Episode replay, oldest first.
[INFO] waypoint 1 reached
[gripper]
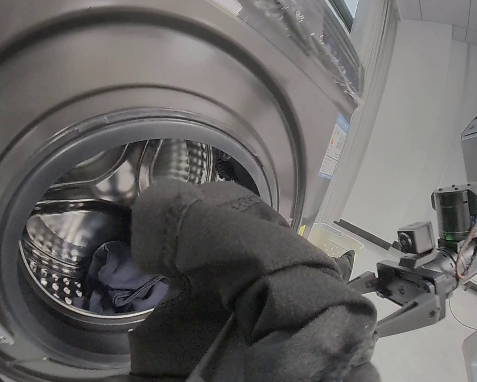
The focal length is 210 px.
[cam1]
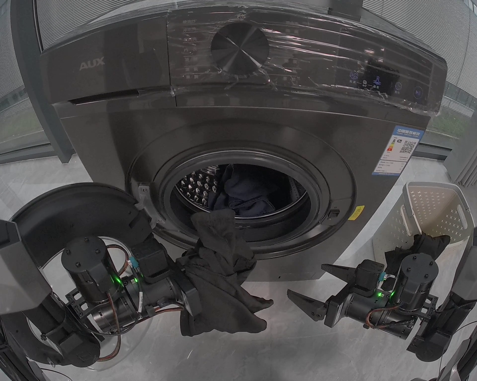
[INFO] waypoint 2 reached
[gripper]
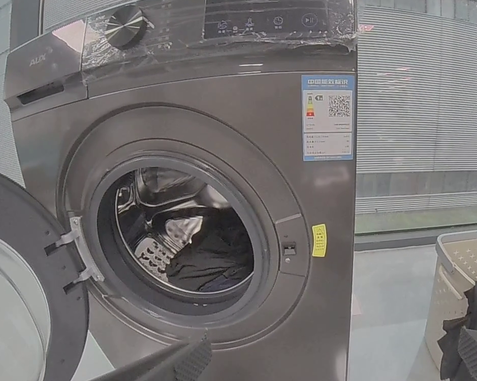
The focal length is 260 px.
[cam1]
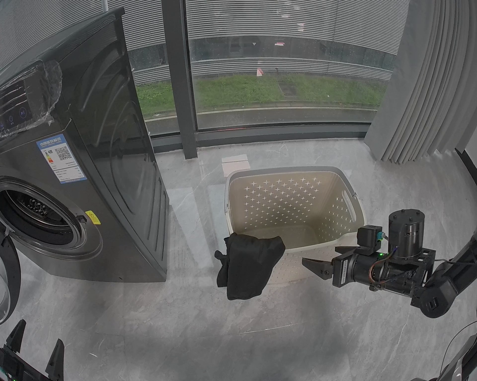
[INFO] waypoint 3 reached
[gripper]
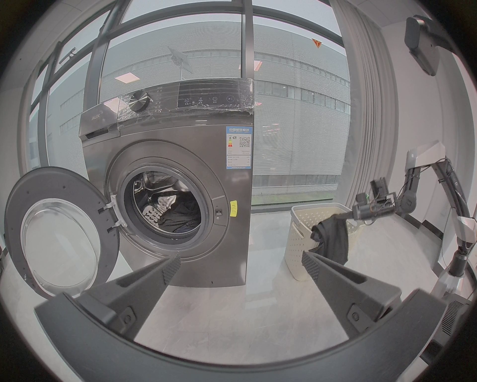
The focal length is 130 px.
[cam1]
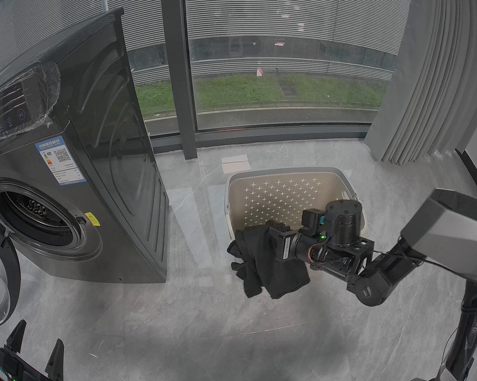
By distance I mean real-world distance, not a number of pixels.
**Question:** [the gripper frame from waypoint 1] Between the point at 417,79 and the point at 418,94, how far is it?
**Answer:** I get 0.6 feet.

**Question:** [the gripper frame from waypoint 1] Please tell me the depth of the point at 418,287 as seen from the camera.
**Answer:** The camera is 0.5 feet from the point at 418,287.

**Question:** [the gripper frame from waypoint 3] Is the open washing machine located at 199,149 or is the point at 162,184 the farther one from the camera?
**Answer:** The point at 162,184 is farther.

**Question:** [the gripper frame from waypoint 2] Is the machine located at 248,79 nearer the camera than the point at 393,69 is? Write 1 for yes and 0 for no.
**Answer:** 1

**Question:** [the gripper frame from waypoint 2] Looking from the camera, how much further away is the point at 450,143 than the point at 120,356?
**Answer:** The gap is 1.1 feet.

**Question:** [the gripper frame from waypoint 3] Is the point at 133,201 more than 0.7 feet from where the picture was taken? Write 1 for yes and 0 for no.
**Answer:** 1

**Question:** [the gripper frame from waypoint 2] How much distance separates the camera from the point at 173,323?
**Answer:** 1.6 feet.

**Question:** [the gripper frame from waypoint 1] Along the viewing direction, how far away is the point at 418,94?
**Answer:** 5.3 feet from the camera.

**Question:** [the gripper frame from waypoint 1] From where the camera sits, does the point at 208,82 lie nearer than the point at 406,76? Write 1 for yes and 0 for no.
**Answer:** 1

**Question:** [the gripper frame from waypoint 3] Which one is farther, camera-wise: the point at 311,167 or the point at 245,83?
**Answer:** The point at 311,167, by depth.

